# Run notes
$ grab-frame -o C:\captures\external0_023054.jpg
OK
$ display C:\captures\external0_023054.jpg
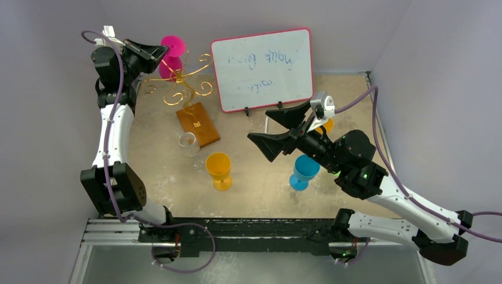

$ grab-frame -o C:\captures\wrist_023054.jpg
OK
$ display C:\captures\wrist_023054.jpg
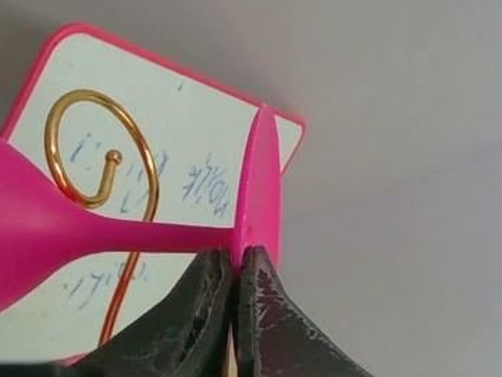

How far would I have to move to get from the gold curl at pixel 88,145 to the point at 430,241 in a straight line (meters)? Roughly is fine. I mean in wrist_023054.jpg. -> 0.70
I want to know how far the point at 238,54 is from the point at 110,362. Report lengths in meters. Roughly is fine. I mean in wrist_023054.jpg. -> 0.52
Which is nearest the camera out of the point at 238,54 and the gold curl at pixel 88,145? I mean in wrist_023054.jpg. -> gold curl at pixel 88,145
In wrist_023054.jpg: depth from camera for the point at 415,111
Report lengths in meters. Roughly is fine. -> 0.76
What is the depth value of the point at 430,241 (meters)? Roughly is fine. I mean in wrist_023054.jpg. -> 0.99
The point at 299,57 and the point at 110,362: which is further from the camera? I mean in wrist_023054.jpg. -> point at 299,57
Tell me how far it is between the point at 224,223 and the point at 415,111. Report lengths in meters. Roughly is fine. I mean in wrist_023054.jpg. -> 0.29
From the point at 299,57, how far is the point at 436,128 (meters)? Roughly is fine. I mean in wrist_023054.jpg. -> 0.31
